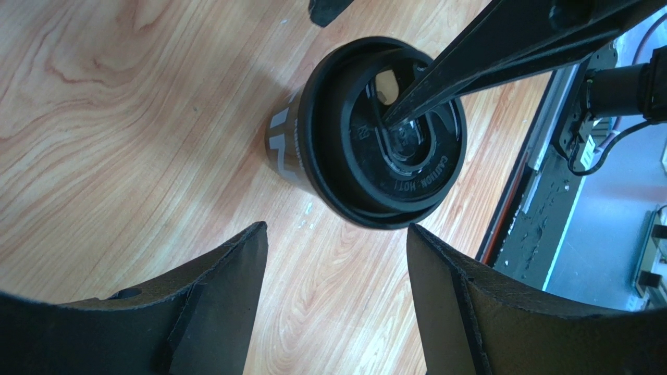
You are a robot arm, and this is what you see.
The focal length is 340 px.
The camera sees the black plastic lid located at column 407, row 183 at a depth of 0.15 m.
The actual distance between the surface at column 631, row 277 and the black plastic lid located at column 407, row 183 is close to 0.76 m.
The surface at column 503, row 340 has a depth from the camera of 0.06 m.
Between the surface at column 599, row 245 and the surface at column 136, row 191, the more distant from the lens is the surface at column 599, row 245.
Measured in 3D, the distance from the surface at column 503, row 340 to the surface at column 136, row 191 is 0.19 m.
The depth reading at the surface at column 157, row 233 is 0.20 m.
